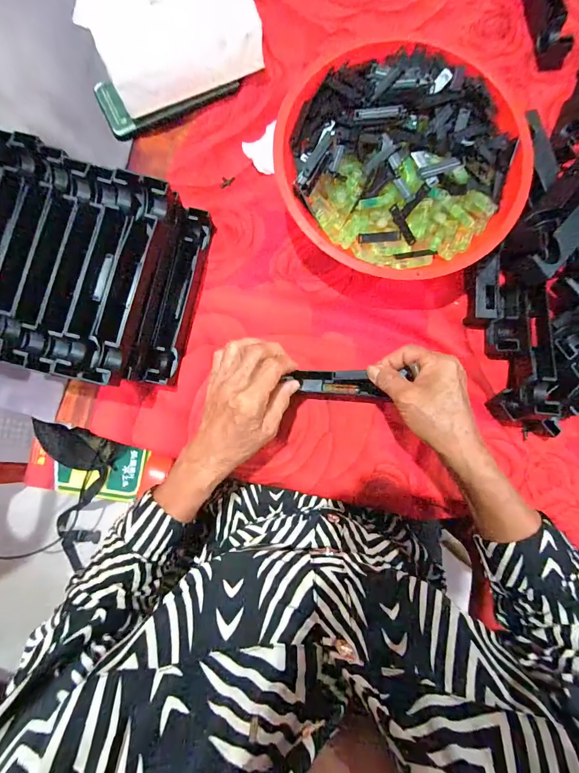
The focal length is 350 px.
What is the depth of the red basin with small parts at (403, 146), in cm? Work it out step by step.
Edge pixels: (273, 161), (532, 161)
True size ≈ 27.3 cm
Size in pixels = 532 - 273 = 259 px
Distance = focal length · true size / size in pixels = 350 · 27.3 / 259 = 36.9 cm
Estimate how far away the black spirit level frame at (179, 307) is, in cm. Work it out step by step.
Edge pixels: (197, 209), (152, 383)
True size ≈ 19.8 cm
Size in pixels = √((197 - 152)² + (383 - 209)²) = 180 px
Distance = focal length · true size / size in pixels = 350 · 19.8 / 180 = 38.5 cm
